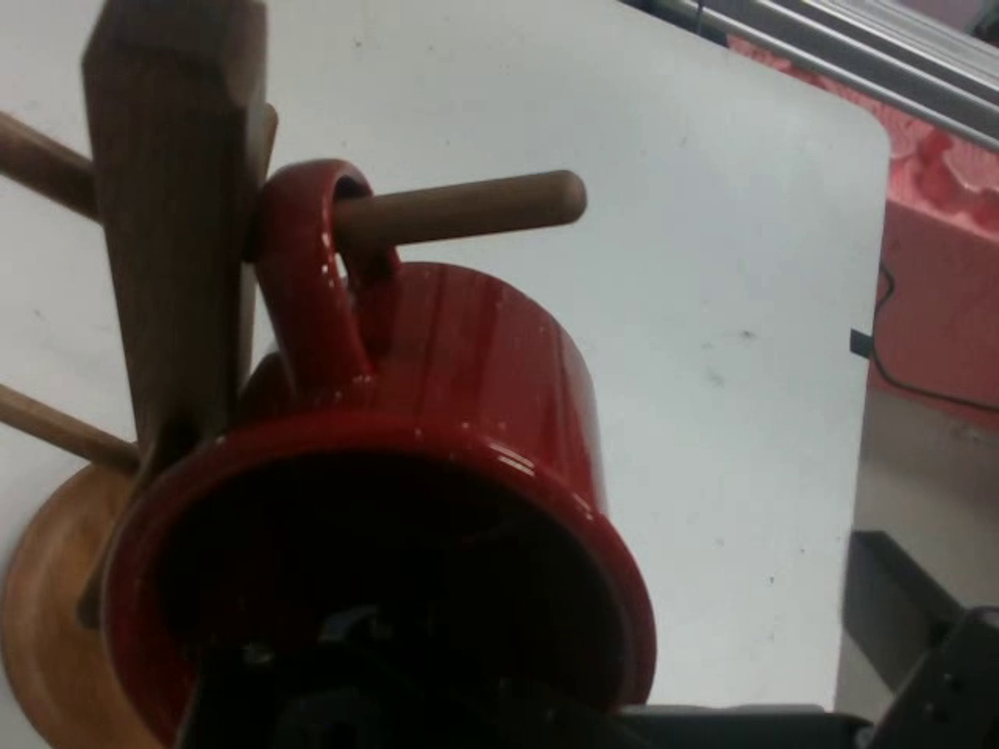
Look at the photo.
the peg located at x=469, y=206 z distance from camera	15.7 cm.
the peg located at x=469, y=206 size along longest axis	4.4 cm.
